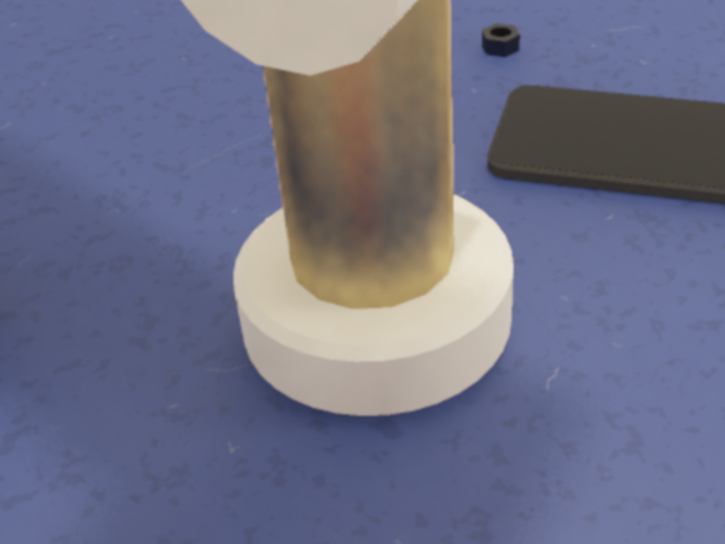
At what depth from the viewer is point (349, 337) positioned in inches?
14.43

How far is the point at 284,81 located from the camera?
1.079ft

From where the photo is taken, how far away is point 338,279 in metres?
0.37

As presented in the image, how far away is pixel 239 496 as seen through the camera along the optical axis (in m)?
0.36

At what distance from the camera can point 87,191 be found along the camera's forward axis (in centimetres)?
50.7

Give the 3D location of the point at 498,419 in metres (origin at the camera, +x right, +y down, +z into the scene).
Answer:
(0.049, 0.053, 0.379)

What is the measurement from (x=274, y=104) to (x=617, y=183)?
196 mm

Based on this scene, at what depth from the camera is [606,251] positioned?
17.59 inches

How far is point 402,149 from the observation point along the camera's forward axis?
0.34 metres

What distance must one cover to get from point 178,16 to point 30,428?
0.33 meters

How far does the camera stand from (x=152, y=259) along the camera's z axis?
46.4cm

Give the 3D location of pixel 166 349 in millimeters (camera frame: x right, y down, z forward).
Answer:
(-77, 30, 419)

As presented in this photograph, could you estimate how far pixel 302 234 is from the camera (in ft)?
1.21

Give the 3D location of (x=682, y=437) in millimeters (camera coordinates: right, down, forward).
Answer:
(112, 58, 367)
